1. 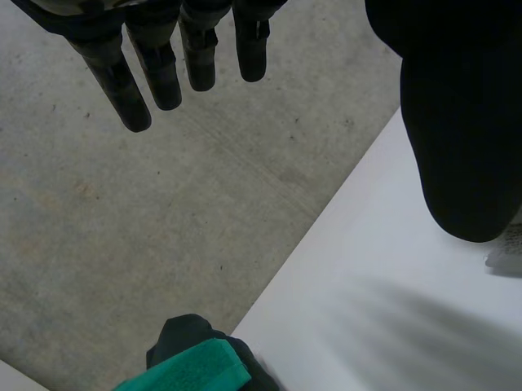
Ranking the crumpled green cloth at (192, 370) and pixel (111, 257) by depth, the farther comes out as pixel (111, 257).
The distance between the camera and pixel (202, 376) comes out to 28.8 centimeters.
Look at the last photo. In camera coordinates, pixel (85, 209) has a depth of 60.8 centimeters.
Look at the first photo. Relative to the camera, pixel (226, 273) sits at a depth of 65.9 centimeters.
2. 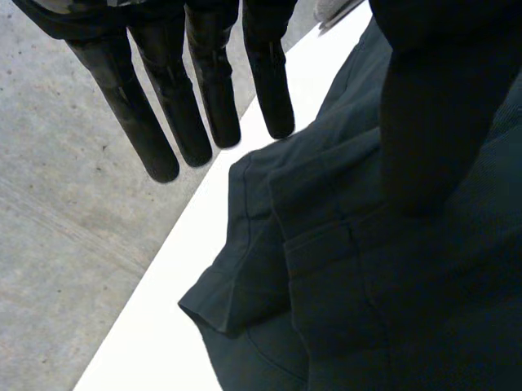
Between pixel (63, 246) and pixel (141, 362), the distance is 24.7 centimeters.
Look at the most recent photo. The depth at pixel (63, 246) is 45.3 centimeters.
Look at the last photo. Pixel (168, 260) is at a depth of 44.6 centimeters.
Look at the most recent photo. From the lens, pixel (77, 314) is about 44.1 centimeters away.
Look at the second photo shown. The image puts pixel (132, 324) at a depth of 39.1 centimeters.
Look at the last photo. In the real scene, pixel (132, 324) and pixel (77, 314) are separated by 10.9 centimeters, point to point.
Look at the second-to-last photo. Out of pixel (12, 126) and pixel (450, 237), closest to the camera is pixel (450, 237).
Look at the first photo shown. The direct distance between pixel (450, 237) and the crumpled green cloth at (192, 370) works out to 27.8 centimeters.
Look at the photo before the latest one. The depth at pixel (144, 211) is 63.0 centimeters.
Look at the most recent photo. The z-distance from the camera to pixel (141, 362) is 29.5 centimeters.
